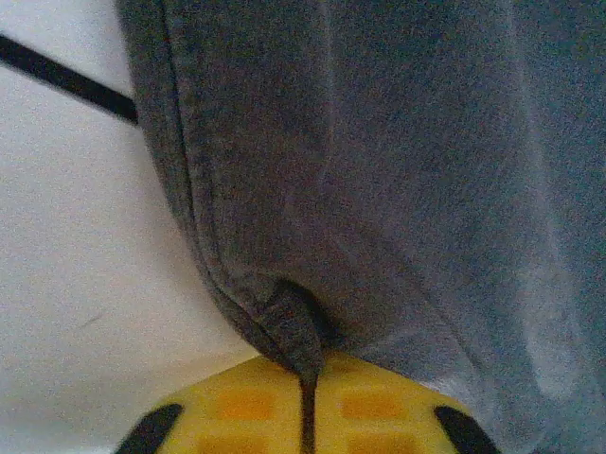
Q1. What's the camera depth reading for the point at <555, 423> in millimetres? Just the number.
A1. 130

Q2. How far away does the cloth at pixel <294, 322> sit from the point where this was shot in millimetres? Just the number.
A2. 76

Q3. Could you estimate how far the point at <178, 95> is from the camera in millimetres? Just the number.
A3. 61

